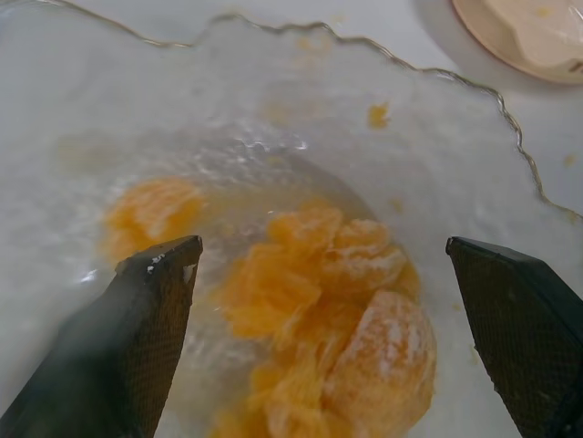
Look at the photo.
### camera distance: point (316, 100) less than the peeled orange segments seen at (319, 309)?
no

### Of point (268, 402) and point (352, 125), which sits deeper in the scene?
point (352, 125)

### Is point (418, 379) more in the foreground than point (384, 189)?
yes

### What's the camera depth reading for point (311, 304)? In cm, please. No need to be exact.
approximately 13 centimetres

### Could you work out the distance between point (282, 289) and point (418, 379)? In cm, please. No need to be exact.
approximately 5 centimetres

